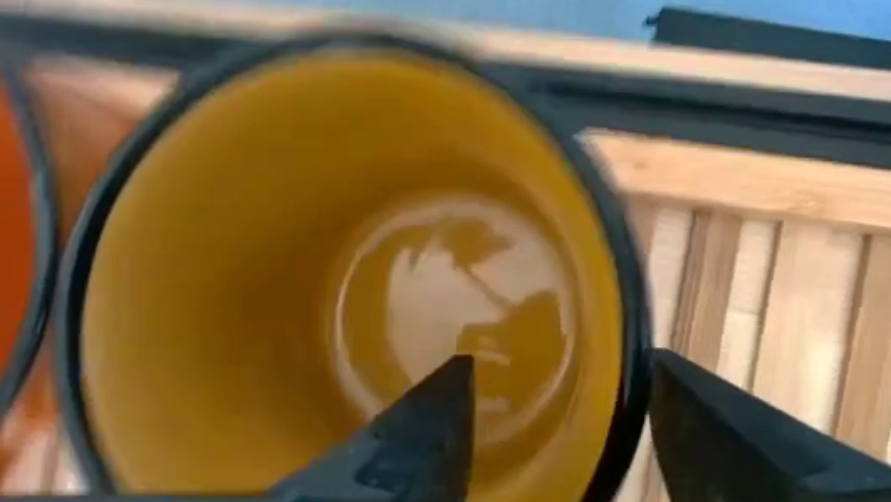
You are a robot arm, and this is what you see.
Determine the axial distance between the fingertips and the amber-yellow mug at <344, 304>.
About 2.4 inches, forward only.
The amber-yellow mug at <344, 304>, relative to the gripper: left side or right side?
Left for the amber-yellow mug at <344, 304>.
